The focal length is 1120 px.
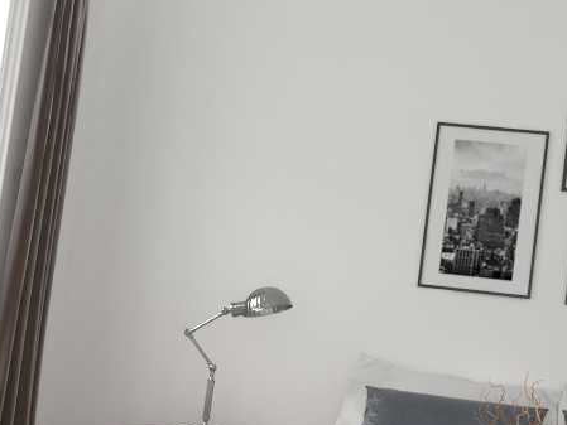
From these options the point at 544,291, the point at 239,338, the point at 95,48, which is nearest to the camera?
the point at 544,291

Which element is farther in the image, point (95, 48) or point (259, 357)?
point (95, 48)

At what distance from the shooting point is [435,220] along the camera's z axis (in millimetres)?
5384

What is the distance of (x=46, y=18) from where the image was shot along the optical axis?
5.42m

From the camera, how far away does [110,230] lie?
5.79 meters

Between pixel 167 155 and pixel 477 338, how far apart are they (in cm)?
182

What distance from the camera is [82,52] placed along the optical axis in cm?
558

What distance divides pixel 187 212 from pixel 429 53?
4.73 feet

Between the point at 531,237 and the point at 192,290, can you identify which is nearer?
the point at 531,237

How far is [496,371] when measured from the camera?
5202 mm

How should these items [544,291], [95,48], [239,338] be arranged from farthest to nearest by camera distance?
[95,48], [239,338], [544,291]

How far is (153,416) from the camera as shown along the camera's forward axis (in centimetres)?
559

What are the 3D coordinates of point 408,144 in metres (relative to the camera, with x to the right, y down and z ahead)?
(0.61, -0.33, 5.48)

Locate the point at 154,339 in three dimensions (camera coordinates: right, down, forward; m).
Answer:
(-0.64, 0.64, 5.65)

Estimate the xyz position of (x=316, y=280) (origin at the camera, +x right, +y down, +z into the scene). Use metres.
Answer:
(0.16, 0.33, 5.49)

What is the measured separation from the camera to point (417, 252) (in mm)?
5388

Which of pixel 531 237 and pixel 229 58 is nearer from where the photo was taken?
pixel 531 237

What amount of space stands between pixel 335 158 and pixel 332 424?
51.4 inches

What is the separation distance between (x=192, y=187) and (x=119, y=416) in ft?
3.94

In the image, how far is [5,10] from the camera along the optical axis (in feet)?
17.0

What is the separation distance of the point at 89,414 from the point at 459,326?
1905mm

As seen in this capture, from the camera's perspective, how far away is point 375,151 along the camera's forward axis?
5.52 meters

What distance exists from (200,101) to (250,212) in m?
0.63
